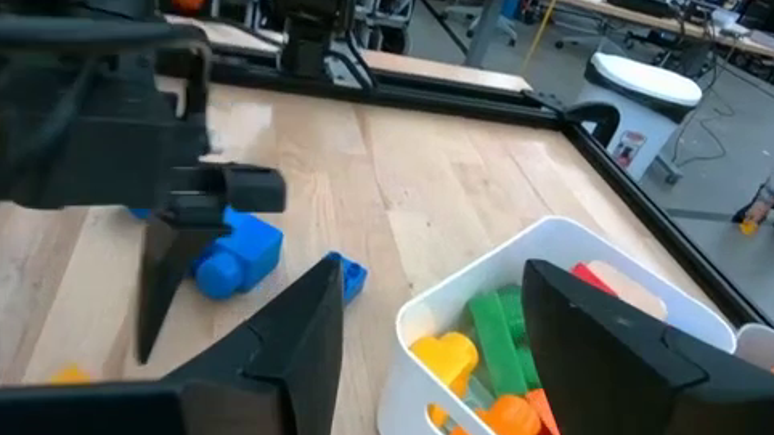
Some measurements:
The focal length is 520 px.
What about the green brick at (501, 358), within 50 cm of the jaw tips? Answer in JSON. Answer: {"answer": true}
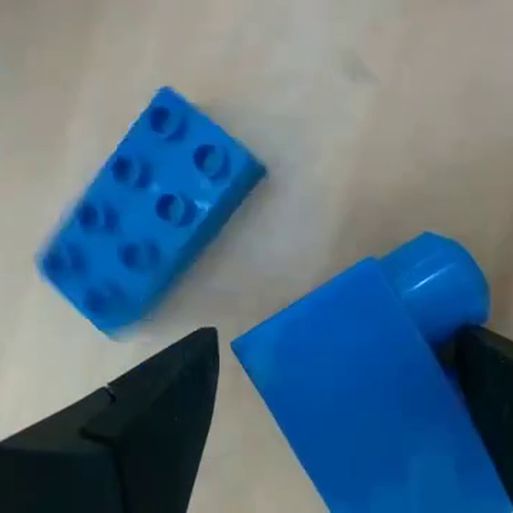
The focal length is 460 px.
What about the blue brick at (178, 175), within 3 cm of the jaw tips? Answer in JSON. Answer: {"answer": false}
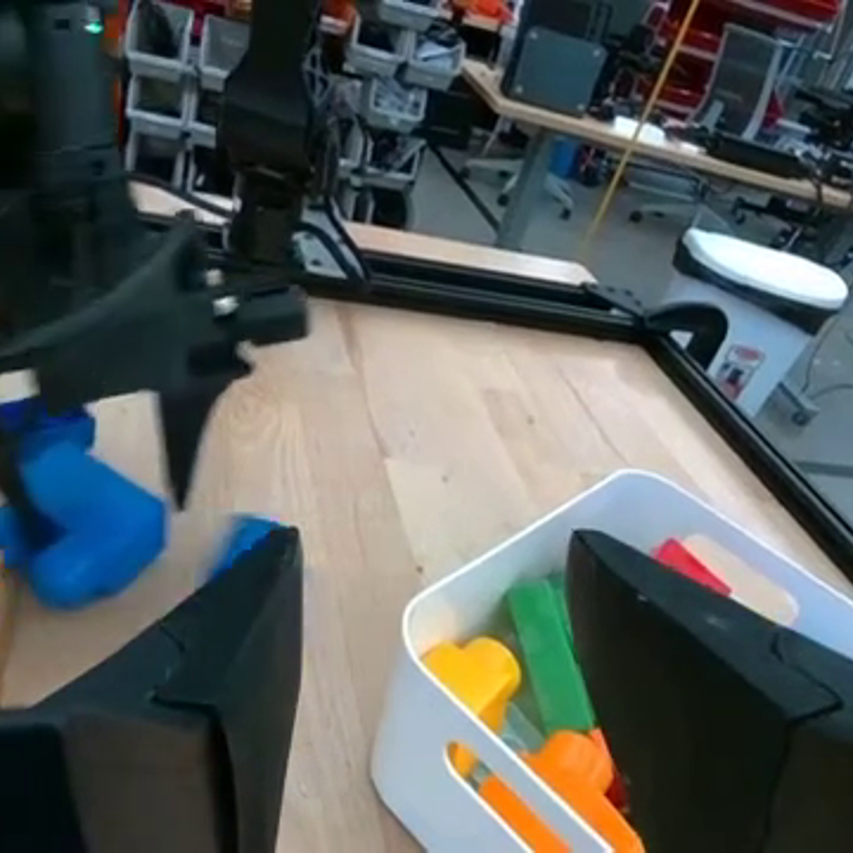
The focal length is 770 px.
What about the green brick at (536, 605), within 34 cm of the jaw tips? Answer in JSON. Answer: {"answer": true}
